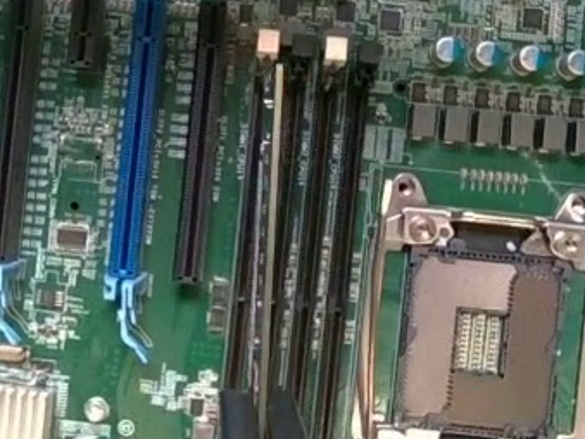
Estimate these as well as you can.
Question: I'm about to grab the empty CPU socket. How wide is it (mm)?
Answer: The estimated width of the empty CPU socket is 48 mm.

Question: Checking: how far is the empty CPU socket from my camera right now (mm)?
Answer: The distance between the lens and the empty CPU socket is 219 mm.

